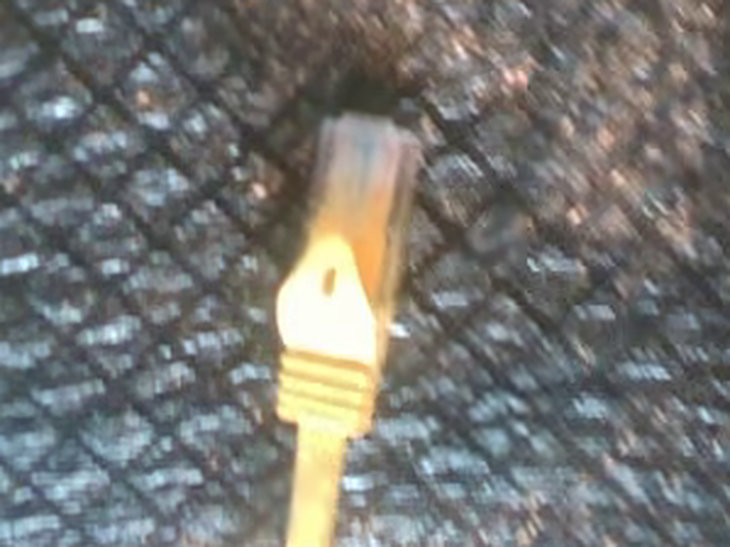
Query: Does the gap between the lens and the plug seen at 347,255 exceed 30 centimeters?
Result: no
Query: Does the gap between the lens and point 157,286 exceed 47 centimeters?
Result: no
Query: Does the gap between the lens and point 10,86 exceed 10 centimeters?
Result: yes
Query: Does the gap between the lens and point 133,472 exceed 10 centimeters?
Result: yes
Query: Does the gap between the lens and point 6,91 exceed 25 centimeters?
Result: no
